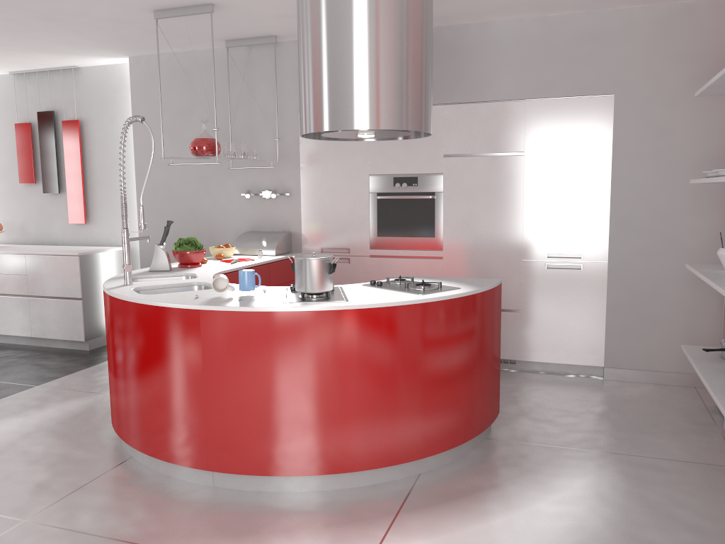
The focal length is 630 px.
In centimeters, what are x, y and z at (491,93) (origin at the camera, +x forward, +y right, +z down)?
(462, 95, -132)

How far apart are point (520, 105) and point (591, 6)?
0.78 metres

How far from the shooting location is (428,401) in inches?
119

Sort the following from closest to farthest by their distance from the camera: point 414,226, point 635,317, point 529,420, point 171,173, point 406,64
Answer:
1. point 406,64
2. point 529,420
3. point 635,317
4. point 414,226
5. point 171,173

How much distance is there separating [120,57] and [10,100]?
1579 mm

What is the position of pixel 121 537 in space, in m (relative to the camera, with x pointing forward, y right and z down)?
(2.54, -0.98, 1.08)

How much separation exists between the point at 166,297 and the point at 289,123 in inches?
99.9

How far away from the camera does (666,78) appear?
4236 millimetres

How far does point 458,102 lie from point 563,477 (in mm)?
2825

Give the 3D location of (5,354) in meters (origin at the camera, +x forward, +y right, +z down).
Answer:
(5.51, -3.14, 0.72)

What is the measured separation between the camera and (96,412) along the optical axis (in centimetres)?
401

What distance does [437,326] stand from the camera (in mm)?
3014

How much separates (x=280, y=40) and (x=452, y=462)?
3562mm

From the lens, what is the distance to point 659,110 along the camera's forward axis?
4.27 metres

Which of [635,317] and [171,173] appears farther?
[171,173]

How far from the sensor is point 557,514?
8.82 ft

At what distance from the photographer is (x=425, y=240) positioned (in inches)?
194

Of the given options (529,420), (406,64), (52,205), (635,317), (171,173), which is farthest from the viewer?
(52,205)

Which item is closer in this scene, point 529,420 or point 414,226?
point 529,420

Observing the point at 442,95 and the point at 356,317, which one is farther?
the point at 442,95

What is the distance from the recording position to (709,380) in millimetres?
3177

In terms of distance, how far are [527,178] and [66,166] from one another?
4413mm

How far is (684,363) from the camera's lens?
14.5 ft
